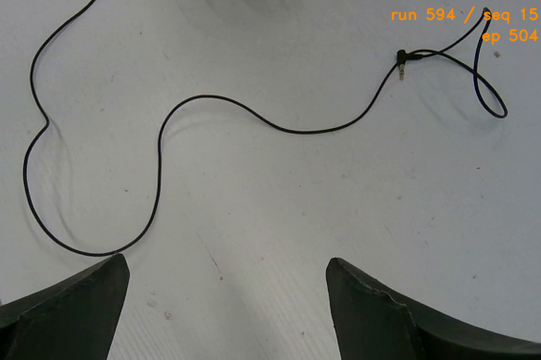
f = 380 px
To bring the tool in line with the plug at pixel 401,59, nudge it right.
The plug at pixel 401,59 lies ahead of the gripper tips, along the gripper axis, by 9.9 in.
